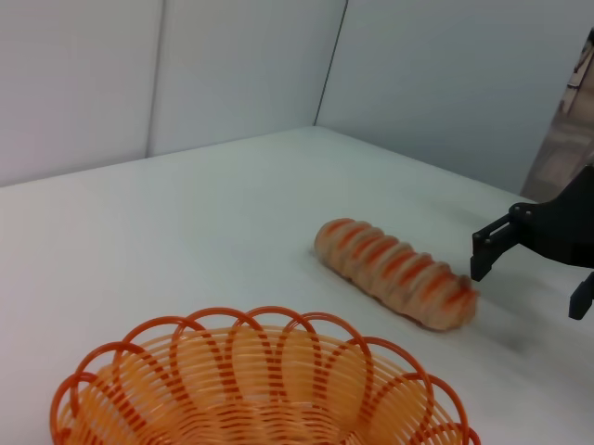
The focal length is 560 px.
Input: What's the z-distance of pixel (x=270, y=44) from the camera? No need to be exact. Spell it out.
Output: seventy-two centimetres
Input: Find the table and give the pixel. Don't guess: give "NOT_FOUND" if it isn't shown.
Output: (x=223, y=213)
